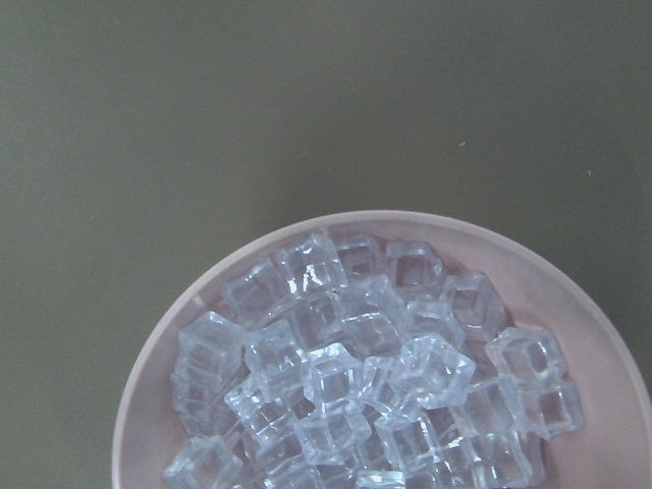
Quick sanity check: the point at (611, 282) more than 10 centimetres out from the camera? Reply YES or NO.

YES

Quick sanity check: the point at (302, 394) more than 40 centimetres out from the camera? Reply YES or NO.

NO

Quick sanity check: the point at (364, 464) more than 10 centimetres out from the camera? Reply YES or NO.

YES

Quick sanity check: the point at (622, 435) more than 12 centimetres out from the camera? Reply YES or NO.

YES

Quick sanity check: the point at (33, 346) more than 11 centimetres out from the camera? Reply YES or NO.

YES

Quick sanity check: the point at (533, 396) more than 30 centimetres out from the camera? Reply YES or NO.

NO

